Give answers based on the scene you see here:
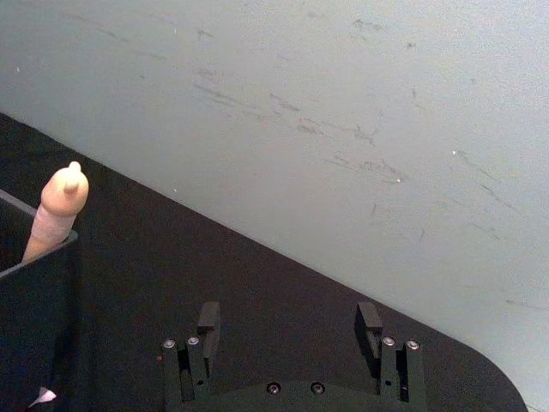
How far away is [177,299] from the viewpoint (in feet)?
1.062

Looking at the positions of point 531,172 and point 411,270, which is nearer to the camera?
point 531,172

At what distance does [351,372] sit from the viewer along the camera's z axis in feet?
1.052

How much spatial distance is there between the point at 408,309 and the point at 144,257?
32.9 centimetres

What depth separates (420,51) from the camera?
33.3 centimetres

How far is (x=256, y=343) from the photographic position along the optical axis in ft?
1.026

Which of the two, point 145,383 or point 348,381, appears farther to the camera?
point 348,381

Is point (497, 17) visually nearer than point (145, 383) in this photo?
No

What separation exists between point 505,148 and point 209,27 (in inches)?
13.60

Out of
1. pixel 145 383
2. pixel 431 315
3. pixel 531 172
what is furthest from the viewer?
pixel 431 315

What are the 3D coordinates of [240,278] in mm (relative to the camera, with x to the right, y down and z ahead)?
(-36, 81, 377)

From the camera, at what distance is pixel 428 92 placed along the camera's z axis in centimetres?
34.3

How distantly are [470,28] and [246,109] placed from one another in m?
0.242

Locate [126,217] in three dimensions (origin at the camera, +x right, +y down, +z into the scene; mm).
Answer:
(-173, 13, 398)

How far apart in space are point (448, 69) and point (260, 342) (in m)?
0.322

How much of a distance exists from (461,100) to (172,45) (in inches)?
13.00

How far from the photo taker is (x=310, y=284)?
1.343ft

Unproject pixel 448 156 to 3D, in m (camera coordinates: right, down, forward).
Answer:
(0.187, -0.053, 0.358)

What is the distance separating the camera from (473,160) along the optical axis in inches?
13.85

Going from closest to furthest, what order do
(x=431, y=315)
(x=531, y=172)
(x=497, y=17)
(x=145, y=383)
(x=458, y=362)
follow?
(x=145, y=383), (x=497, y=17), (x=531, y=172), (x=458, y=362), (x=431, y=315)

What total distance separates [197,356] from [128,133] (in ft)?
1.354

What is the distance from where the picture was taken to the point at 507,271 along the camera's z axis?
1.245 ft

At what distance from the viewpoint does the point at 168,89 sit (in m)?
0.428
